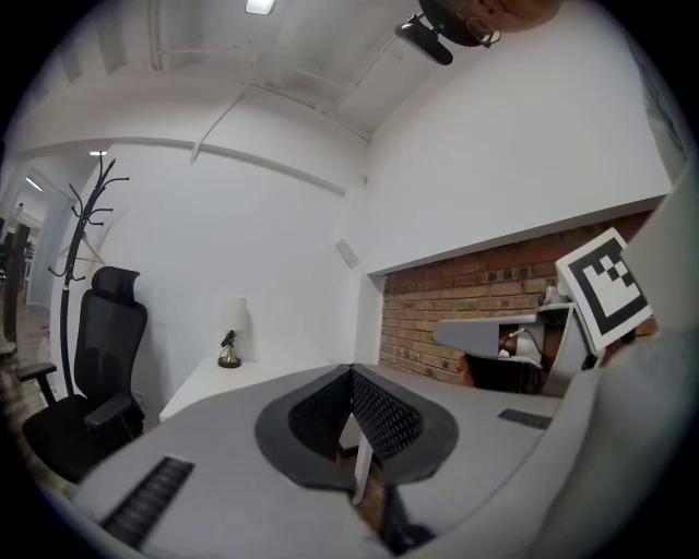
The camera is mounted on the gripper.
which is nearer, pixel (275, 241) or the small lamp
The nearer one is the small lamp.
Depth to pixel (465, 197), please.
About 65.0cm.
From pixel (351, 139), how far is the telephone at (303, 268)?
No telephone in view, so I can't say.
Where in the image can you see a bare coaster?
I don't see a bare coaster.
